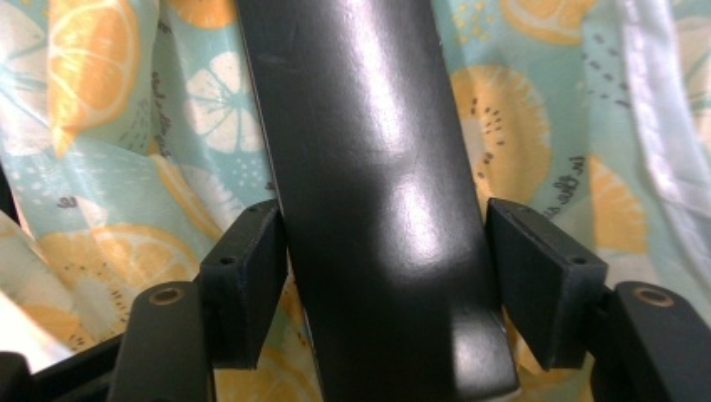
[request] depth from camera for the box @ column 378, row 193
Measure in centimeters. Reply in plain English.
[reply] It's roughly 8.8 cm from the lens.
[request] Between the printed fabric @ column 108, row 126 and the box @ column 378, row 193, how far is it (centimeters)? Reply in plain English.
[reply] About 7.0 cm.
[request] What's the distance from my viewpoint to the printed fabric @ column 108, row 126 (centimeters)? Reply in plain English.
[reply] About 9.1 cm.
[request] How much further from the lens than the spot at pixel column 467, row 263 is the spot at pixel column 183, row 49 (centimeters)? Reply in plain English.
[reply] Around 5.5 cm, I think.
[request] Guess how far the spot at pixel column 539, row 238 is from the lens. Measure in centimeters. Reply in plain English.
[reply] 7.4 cm.
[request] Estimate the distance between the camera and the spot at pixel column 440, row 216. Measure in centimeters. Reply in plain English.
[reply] I'd say 8.8 cm.
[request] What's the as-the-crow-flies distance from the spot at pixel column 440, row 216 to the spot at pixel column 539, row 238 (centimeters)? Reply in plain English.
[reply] That's roughly 2.2 cm.
